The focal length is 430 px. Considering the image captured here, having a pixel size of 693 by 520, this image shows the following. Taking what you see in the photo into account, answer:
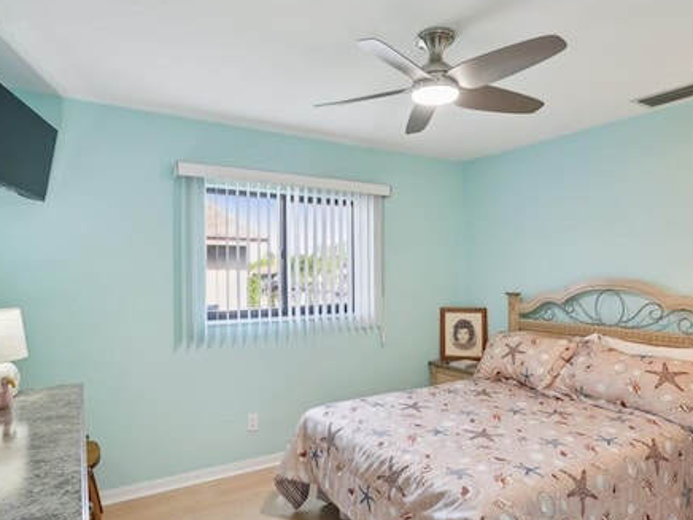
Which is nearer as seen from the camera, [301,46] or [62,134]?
[301,46]

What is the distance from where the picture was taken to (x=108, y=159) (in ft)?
8.77

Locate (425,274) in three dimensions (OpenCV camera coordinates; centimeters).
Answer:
(72, 13, 400)

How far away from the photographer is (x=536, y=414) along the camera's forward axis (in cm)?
240

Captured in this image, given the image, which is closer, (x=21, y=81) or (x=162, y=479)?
(x=21, y=81)

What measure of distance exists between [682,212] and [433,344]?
6.92ft

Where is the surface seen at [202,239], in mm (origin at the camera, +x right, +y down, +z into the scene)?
(-983, -139, 2925)

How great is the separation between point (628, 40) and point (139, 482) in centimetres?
362

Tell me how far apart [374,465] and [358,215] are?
83.1 inches

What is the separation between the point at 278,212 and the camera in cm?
325

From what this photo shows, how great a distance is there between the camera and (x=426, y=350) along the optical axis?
3.98 metres

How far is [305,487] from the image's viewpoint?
250 cm

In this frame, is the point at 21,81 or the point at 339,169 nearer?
the point at 21,81

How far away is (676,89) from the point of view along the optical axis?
2551 millimetres

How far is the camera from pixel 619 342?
285 cm

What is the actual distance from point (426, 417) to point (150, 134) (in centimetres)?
244

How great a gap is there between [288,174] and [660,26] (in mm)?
2261

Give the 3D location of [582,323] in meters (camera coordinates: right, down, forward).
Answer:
(1.76, 0.48, 3.28)

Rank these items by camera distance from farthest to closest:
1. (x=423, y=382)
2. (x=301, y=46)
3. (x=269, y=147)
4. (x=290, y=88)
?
(x=423, y=382) → (x=269, y=147) → (x=290, y=88) → (x=301, y=46)

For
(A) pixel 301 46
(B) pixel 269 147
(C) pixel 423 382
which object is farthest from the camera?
(C) pixel 423 382

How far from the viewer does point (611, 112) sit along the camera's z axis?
2928 millimetres

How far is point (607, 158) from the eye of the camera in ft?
10.4

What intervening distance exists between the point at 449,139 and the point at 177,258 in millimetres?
2272
